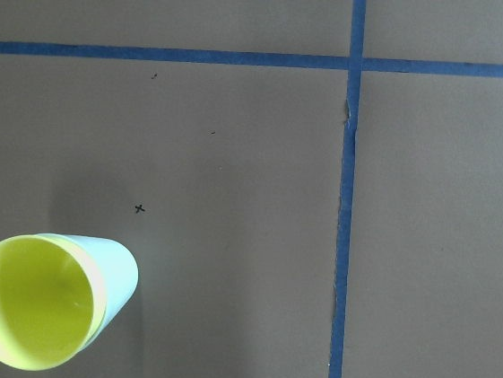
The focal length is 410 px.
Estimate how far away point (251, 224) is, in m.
0.33
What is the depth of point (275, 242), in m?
0.33
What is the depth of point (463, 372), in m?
0.33
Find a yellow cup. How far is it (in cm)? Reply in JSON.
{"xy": [39, 301], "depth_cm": 29.5}
